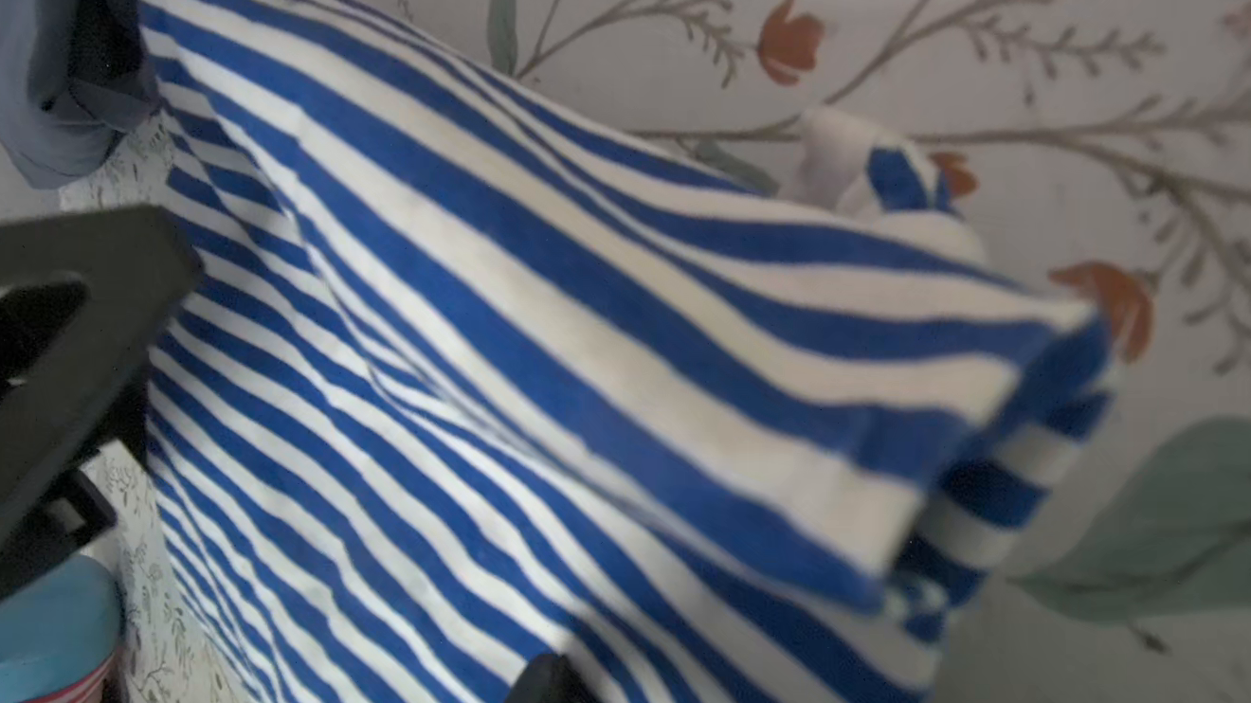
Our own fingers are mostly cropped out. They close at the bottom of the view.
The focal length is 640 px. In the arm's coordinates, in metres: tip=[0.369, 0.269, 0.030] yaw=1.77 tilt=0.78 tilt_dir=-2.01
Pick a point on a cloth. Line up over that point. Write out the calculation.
Cloth: pixel (48, 68)
Going straight down, the gripper lands at: (698, 694)
Gap right in the picture ≈ -0.317 m
Gap up in the picture ≈ 0.145 m
Picture right, in the arm's axes = (cos(yaw), sin(yaw)) = (cos(1.77), sin(1.77)) = (-0.198, 0.980)
Picture up, in the arm's axes = (-sin(yaw), cos(yaw)) = (-0.980, -0.198)
Move = gap right × picture right + gap up × picture up = -0.317 × (-0.198, 0.980) + 0.145 × (-0.980, -0.198) = (-0.079, -0.339) m
Target = tip + move = (0.369, 0.269) + (-0.079, -0.339) = (0.290, -0.070) m
Length of the move = √((-0.079)² + (-0.339)²) = 0.348 m
Lined up already (within 0.02 m)? 0.348 ≥ 0.02, so no
